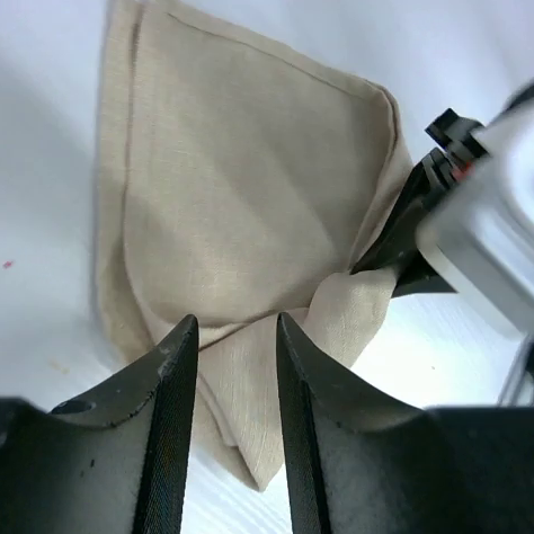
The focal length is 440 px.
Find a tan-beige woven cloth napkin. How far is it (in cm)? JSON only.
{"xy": [256, 161], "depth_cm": 24.6}
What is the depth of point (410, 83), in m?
0.324
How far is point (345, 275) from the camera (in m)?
0.258
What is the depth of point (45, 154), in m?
0.186
